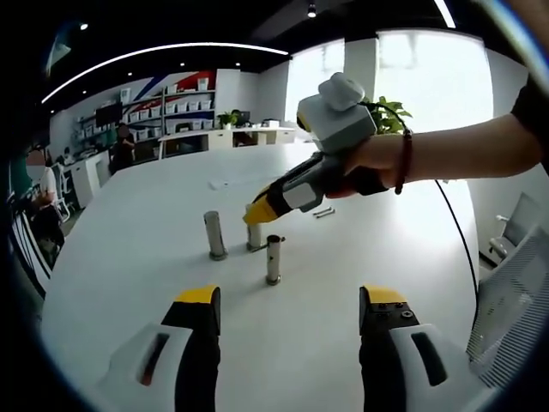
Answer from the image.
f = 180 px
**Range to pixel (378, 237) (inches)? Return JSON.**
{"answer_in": 11.5}

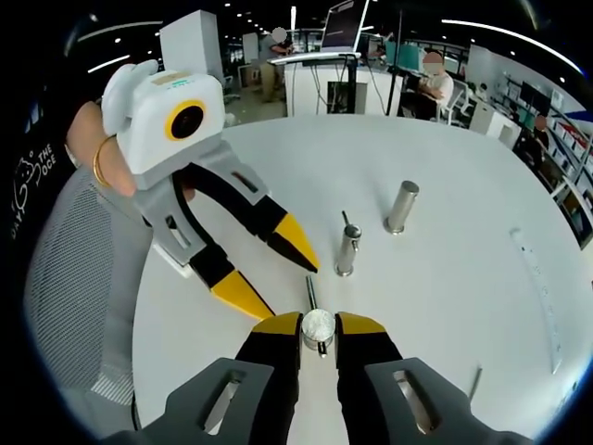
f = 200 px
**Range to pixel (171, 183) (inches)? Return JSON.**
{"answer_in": 4.2}

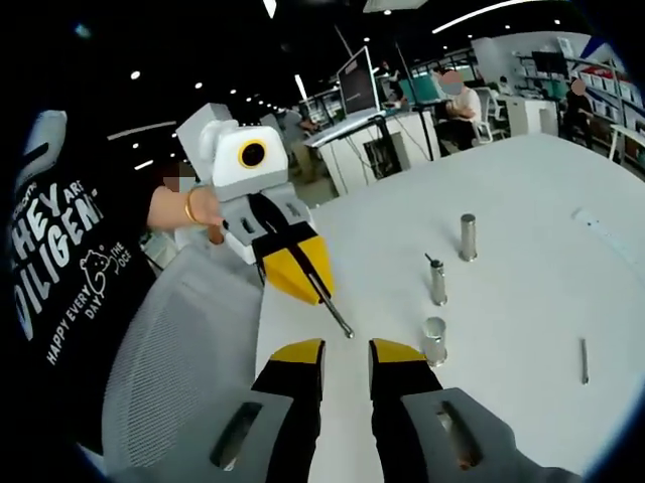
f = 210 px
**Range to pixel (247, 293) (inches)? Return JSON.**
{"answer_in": 14.6}

